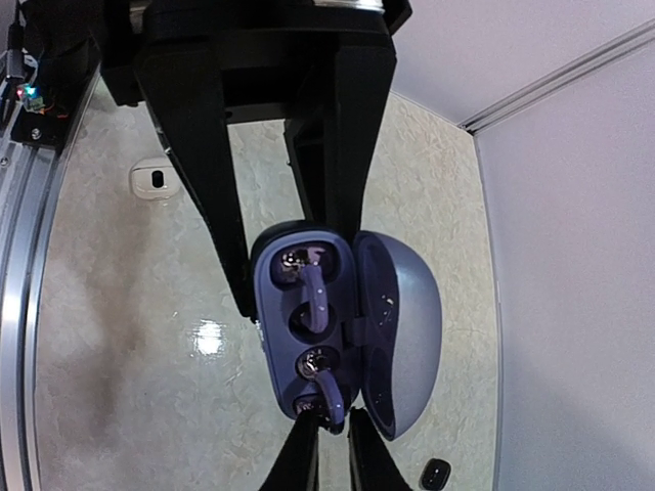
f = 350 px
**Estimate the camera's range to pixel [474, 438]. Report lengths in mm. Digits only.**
511

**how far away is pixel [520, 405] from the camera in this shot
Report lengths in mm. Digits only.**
554

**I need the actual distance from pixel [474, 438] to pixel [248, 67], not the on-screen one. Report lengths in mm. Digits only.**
638

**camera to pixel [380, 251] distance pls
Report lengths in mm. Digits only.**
82

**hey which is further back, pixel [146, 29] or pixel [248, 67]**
pixel [248, 67]

